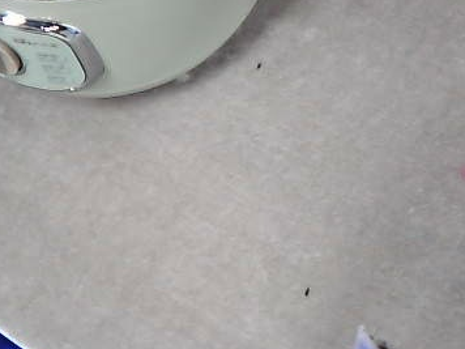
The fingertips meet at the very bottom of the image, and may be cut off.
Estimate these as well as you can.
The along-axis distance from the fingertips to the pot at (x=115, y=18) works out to 22.8 centimetres.
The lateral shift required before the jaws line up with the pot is 2.6 centimetres left.
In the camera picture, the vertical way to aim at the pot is up.
